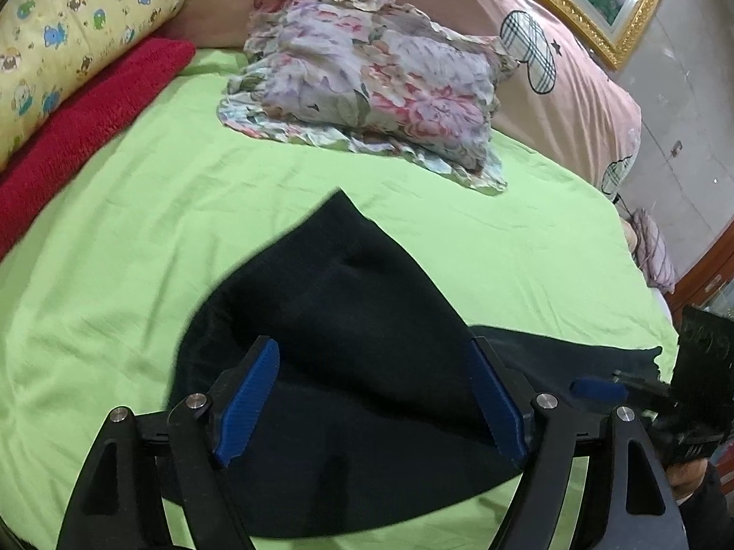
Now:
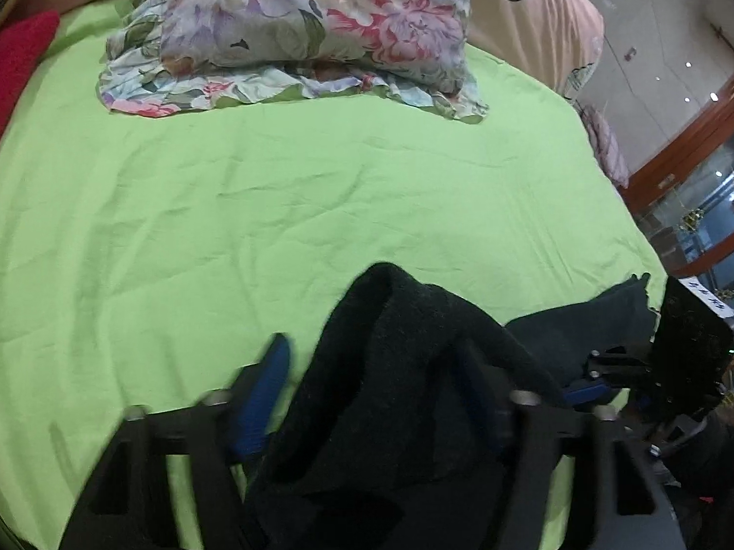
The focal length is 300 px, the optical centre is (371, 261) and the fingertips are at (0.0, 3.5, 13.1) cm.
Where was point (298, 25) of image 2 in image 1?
[352, 100]
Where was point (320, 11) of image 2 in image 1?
[367, 93]
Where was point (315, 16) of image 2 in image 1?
[364, 95]
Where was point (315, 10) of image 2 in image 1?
[365, 91]
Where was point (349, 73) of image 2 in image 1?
[387, 142]
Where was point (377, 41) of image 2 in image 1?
[407, 119]
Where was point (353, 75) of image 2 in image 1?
[389, 143]
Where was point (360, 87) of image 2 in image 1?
[392, 151]
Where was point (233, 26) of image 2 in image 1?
[310, 93]
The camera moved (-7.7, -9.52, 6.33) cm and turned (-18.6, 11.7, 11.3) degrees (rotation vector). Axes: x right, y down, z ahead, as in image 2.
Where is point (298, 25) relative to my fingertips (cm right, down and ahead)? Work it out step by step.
Same point in image 1: (352, 100)
Lens distortion: too large to triangulate
Depth by eye ≈ 19.1 cm
Right of the camera ≈ -6.1 cm
Down from the camera ≈ -20.0 cm
Offset = (right, down, depth) - fingertips = (-6.1, -20.0, 19.1) - (0.0, 3.5, 13.1) = (-6.1, -23.5, 6.0) cm
Between the fingers? no
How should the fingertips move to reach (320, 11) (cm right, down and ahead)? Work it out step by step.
Same point in image 1: (367, 93)
Lens distortion: too large to triangulate
Depth by eye ≈ 18.9 cm
Right of the camera ≈ -4.4 cm
Down from the camera ≈ -21.5 cm
Offset = (right, down, depth) - fingertips = (-4.4, -21.5, 18.9) - (0.0, 3.5, 13.1) = (-4.4, -25.0, 5.8) cm
Between the fingers? no
